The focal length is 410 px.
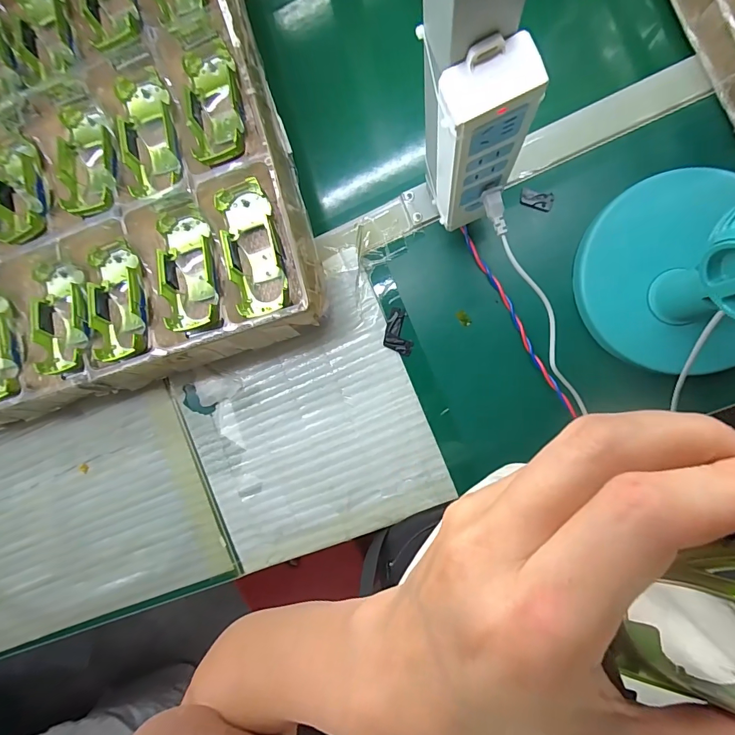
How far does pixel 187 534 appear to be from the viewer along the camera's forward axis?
0.515m

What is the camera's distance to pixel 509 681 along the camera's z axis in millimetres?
88

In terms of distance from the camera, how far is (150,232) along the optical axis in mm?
456

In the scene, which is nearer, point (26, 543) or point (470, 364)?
point (470, 364)

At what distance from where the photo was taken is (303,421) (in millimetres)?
481

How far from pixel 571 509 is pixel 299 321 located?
331 millimetres

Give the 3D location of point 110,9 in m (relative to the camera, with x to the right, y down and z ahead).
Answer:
(-0.285, -0.397, 0.451)

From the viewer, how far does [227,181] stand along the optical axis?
43.0cm

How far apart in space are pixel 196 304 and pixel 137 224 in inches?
4.49

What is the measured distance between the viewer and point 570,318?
17.03 inches

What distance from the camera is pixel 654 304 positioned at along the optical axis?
0.398m

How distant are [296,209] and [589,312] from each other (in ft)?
1.031

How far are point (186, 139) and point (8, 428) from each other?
1.303 ft

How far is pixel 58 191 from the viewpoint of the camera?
0.462 m

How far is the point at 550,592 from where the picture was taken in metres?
0.086

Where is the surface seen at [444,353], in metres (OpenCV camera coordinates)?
(0.087, -0.015, 0.457)

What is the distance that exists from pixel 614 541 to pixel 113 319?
49.2cm

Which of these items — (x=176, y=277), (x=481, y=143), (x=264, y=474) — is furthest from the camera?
(x=264, y=474)

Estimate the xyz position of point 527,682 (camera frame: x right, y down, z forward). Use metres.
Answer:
(0.034, 0.066, 0.085)

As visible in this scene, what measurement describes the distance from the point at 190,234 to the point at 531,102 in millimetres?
354

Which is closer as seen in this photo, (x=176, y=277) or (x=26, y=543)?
(x=176, y=277)

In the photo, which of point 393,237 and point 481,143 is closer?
point 481,143

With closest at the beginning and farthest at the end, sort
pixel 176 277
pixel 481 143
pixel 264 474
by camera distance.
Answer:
pixel 481 143 → pixel 176 277 → pixel 264 474
